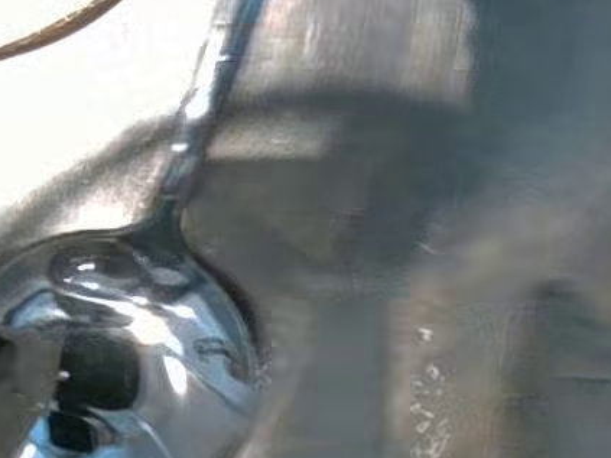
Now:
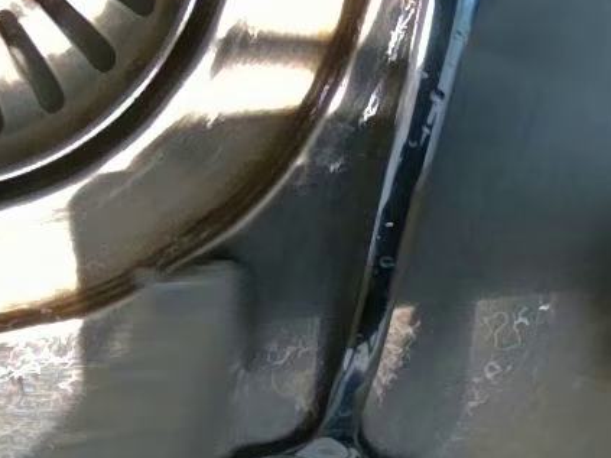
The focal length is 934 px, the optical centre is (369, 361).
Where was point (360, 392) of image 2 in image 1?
[189, 200]
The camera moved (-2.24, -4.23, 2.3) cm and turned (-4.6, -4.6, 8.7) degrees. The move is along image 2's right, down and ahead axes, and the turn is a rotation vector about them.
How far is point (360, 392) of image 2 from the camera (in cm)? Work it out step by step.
In image 1: (189, 200)
Lens distortion: small
Corrected for the turn = (189, 200) rotated by (4.6, 4.6, -8.7) degrees = (235, 148)
Parallax in y = 148 - 392 = -244 px
Pixels from centre = 148 - 361 = -213 px
Depth = (focal length · move down - pixels from centre · move ahead) / parallax = (934 · (-4.23) - (-213) · 2.3) / (-244) = (-3950.82 - (-489.9)) / (-244) = -3460.92 / (-244) = 14.2 cm
